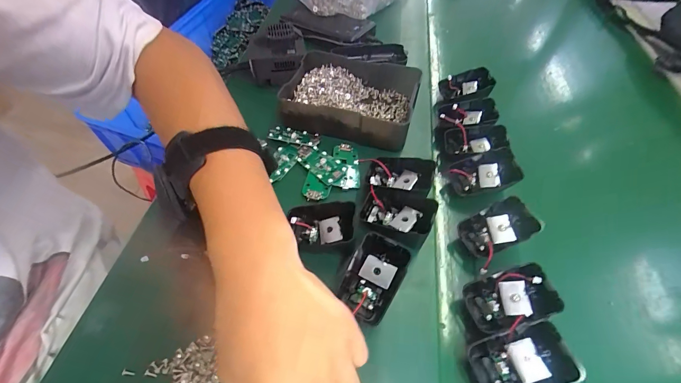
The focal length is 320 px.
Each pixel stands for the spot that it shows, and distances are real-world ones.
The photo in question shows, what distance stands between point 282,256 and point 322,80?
10.85 inches

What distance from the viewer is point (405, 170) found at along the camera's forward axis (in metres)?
0.340

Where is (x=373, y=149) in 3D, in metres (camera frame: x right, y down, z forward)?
(0.041, -0.052, 0.394)

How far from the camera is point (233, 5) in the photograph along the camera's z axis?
2.946 ft

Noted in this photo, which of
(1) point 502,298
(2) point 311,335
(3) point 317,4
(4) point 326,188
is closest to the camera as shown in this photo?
(2) point 311,335

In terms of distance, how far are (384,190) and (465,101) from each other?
7.91 inches

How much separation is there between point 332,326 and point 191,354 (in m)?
0.130

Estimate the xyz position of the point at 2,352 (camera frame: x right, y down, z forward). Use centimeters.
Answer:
(-25.7, 12.3, 24.1)

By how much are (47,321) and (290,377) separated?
0.247 metres

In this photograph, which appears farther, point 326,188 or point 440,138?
point 440,138

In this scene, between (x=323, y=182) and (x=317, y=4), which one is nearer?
(x=323, y=182)

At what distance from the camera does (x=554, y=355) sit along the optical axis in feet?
0.769

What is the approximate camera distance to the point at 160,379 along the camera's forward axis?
9.44 inches

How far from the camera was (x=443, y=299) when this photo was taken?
29.4 cm

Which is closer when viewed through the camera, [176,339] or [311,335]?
[311,335]

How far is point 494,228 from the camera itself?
0.315 metres

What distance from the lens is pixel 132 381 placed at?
23.8 cm

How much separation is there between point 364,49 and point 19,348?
1.644 feet

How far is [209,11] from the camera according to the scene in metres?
0.875

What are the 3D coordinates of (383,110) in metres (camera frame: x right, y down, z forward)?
(0.057, -0.107, 0.421)

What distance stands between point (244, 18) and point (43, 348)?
0.881 metres

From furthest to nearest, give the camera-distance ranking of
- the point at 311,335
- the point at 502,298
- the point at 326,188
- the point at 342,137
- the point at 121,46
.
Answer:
the point at 342,137 > the point at 326,188 > the point at 502,298 > the point at 121,46 > the point at 311,335

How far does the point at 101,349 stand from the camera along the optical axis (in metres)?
0.252
